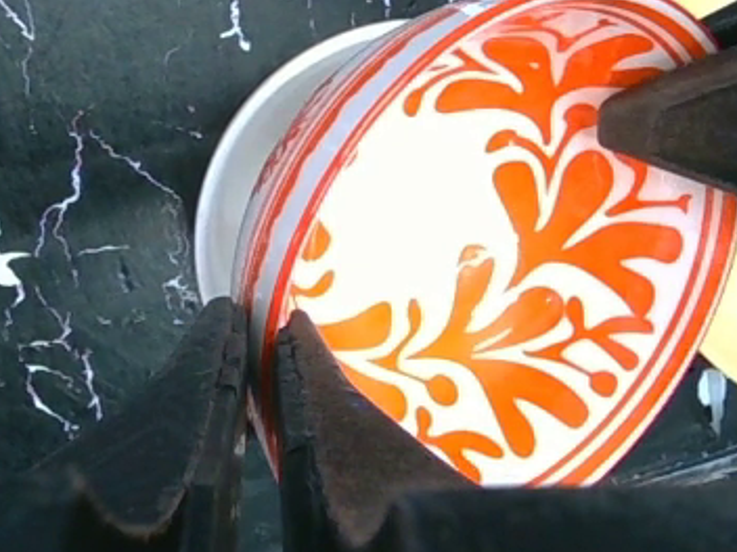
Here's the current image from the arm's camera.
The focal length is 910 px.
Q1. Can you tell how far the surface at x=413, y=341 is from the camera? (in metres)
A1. 0.208 m

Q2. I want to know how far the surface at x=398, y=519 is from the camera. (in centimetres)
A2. 3.5 cm

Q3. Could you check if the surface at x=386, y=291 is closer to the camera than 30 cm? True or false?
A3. true

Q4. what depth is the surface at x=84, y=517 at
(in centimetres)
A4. 3.8 cm

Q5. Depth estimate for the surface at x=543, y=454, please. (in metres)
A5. 0.207 m

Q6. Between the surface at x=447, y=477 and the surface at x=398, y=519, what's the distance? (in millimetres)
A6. 47 mm

